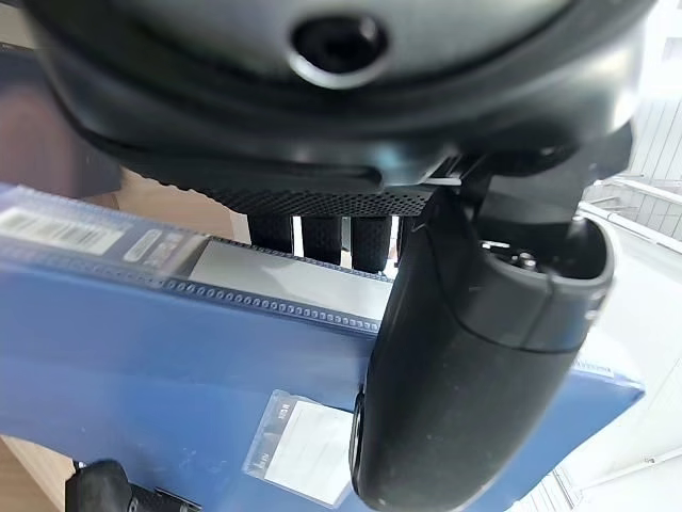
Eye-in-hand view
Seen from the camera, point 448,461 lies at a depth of 76 millimetres.
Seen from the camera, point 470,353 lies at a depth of 60 millimetres.
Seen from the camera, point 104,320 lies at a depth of 105 millimetres.
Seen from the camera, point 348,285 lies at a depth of 110 millimetres.
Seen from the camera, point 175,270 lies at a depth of 102 millimetres.
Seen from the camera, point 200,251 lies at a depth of 108 millimetres.
